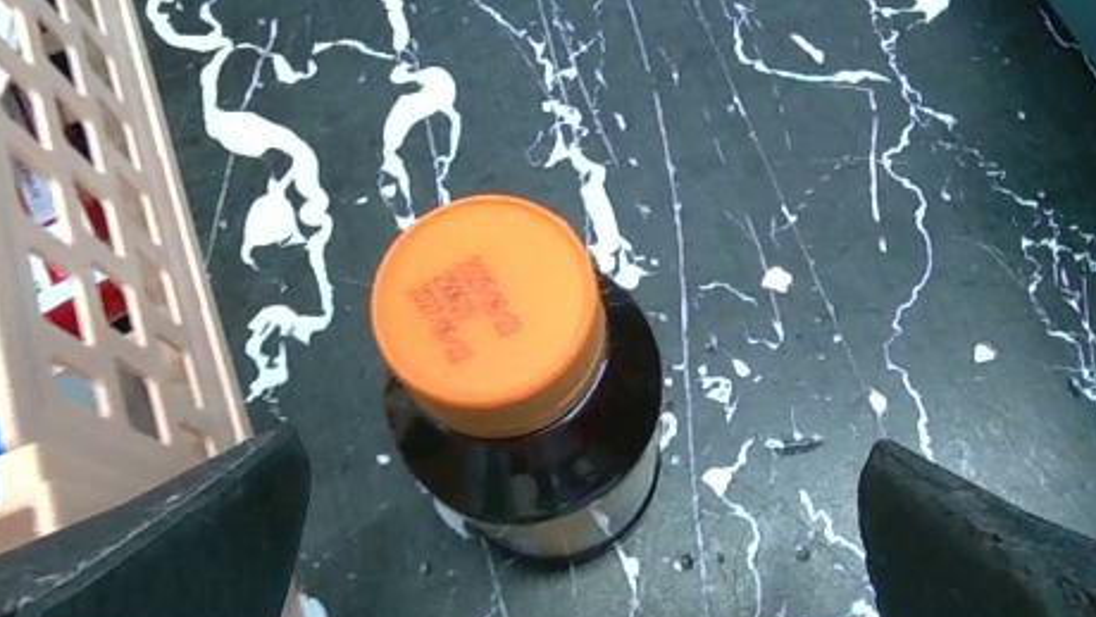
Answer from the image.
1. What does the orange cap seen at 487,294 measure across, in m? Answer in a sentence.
The orange cap seen at 487,294 is approximately 0.028 metres in width.
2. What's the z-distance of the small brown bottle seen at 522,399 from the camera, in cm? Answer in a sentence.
In camera coordinates, the small brown bottle seen at 522,399 has a depth of 11.2 centimetres.
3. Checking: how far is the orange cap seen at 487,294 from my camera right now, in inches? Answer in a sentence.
The range from the camera to the orange cap seen at 487,294 is 4.5 inches.
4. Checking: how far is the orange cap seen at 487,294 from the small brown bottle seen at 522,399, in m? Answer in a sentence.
The distance from the orange cap seen at 487,294 to the small brown bottle seen at 522,399 is 0.014 metres.
